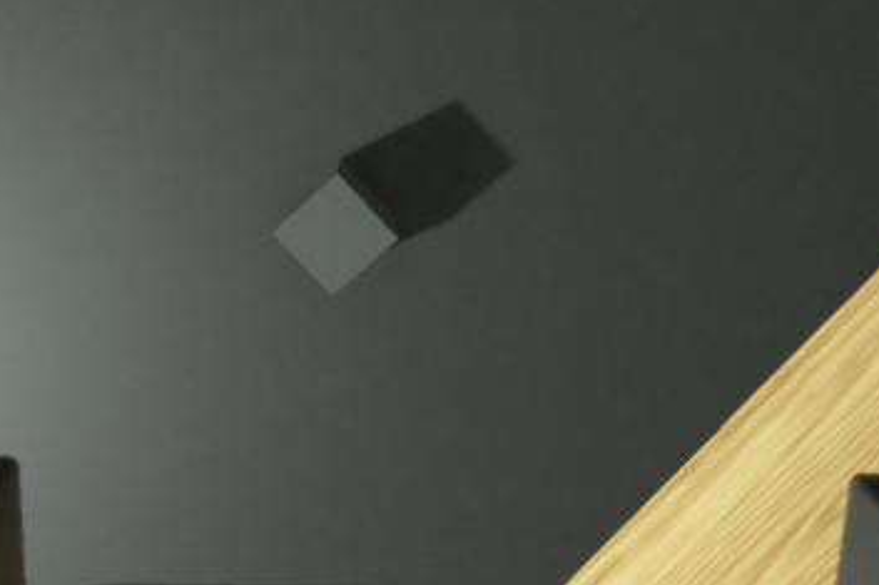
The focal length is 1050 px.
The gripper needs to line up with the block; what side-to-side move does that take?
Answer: Left by 15 mm
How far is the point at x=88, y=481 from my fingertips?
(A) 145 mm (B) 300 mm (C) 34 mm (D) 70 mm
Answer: B
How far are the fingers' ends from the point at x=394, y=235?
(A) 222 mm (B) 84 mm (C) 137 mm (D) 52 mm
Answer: A
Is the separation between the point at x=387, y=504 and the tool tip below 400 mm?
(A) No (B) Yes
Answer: B
